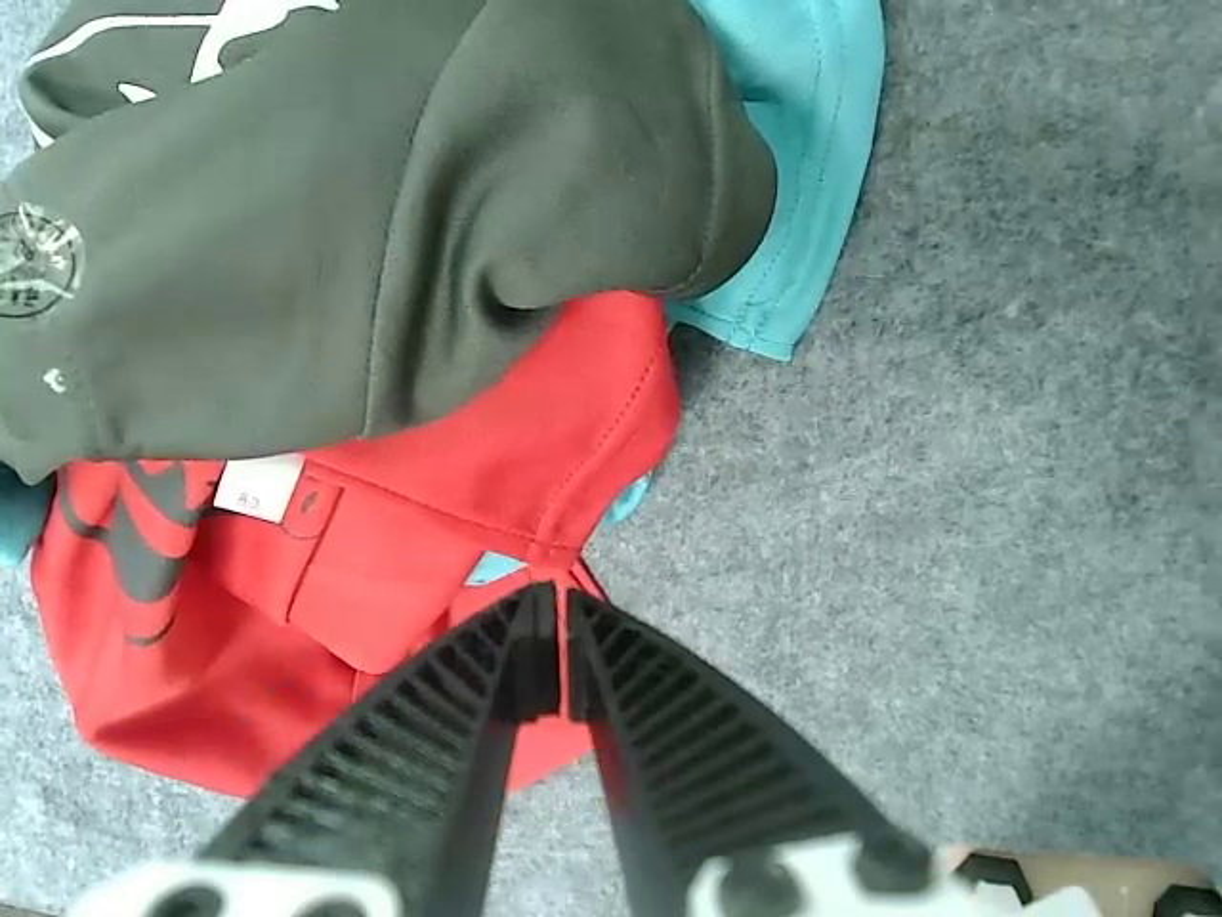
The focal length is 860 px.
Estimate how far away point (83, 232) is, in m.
0.169
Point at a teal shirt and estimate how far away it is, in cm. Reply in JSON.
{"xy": [810, 113], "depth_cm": 21.7}
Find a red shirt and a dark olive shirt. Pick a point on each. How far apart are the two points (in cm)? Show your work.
Red shirt: pixel (438, 518), depth ≈ 20.4 cm
Dark olive shirt: pixel (382, 211), depth ≈ 16.4 cm
Offset in the image plane ≈ 6.1 cm
Depth offset = 20.4 - 16.4 = 4.0 cm
Straight-line distance = √(offset in the image plane² + depth offset²) = √(6.1² + 4.0²) = 7.3 cm
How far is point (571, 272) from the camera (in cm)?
16.6
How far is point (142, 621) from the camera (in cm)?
21.0
